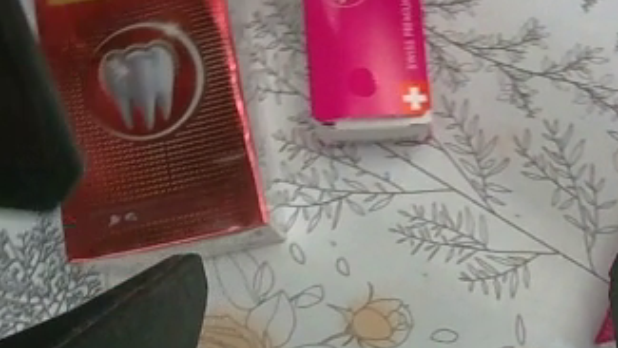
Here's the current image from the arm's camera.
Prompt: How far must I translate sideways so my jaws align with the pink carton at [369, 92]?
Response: left by 0.011 m

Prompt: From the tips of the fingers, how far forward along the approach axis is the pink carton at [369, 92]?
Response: 0.076 m

